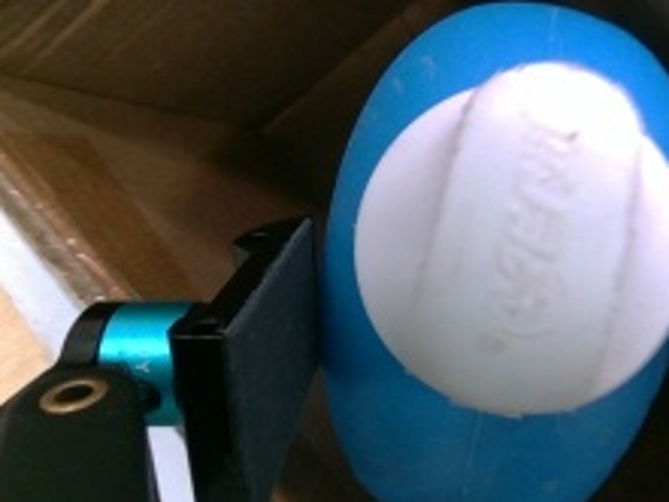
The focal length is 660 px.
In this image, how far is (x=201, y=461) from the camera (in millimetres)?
83

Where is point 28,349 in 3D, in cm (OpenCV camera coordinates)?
(-11.6, 3.8, 28.0)

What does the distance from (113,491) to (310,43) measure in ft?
0.60

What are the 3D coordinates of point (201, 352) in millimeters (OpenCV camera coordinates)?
(-15, 11, 78)

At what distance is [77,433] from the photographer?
0.07 metres

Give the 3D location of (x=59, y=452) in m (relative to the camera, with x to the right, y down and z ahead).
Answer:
(-0.025, 0.019, 0.067)

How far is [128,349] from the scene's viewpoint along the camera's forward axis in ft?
0.28

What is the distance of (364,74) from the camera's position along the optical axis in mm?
243

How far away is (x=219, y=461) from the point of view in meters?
0.08

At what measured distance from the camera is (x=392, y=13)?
0.763ft

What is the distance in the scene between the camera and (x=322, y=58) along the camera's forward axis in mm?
235

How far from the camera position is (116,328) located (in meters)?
0.09

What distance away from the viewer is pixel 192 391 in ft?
0.26
